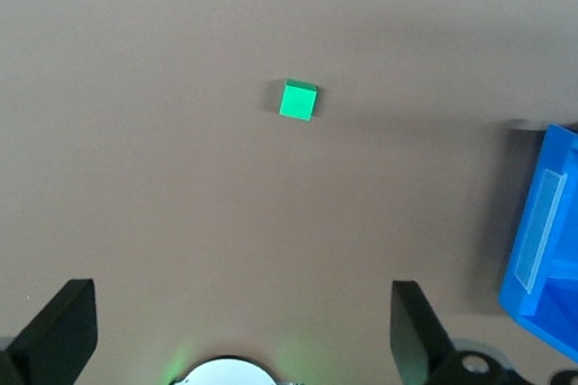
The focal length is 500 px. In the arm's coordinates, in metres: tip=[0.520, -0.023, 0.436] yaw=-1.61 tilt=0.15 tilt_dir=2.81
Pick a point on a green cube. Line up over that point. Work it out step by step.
Green cube: at (300, 92)
Where the gripper would land: (282, 94)
Gap right in the picture ≈ 0.019 m
Gap up in the picture ≈ 0.001 m
Picture right, in the arm's axes = (cos(yaw), sin(yaw)) = (cos(-1.61), sin(-1.61)) = (-0.039, -0.999)
Picture up, in the arm's axes = (-sin(yaw), cos(yaw)) = (0.999, -0.039)
Move = gap right · picture right + gap up · picture up = 0.019 · (-0.039, -0.999) + 0.001 · (0.999, -0.039) = (0.000, -0.019) m
Goal = tip + move = (0.520, -0.023) + (0.000, -0.019) = (0.520, -0.042) m
Length of the move = √(0.000² + (-0.019)²) = 0.019 m
Lined up before moving (within 0.02 m)? 0.019 < 0.02, so yes
